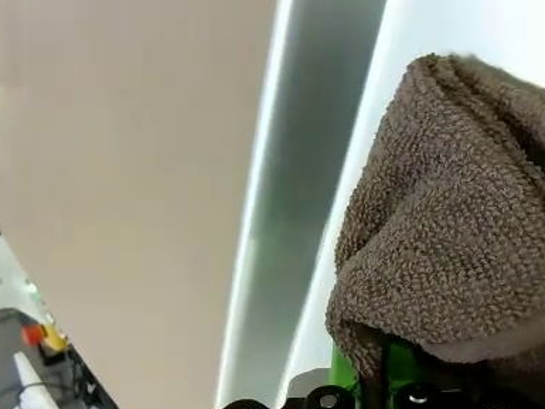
Does the spot at (419, 79) fall at a range of less than 10 inches from the camera?
[1] Yes
[2] No
1
i need the depth for the spot at (286, 38)
(in inches)
5 inches
How much is the distance from the spot at (50, 401) to the spot at (343, 137)?
[1] 59 inches
[2] 40 inches
2
How far apart, point to point, are the spot at (323, 106) and the spot at (286, 38) in inches?
1 inch
I want to know how far the spot at (323, 106) is from the camera.
[1] 6 inches
[2] 3 inches
1
Please compute the straight-line distance between the spot at (419, 79) and the spot at (463, 266).
[1] 3 inches
[2] 2 inches
2
How far does the spot at (343, 137) lie from the point of view of this shot?
[1] 6 inches
[2] 3 inches
[3] 11 inches
[4] 19 inches
1
How far is the spot at (496, 249) from where the picture was taken?
[1] 1 inch
[2] 2 inches
[3] 4 inches
3
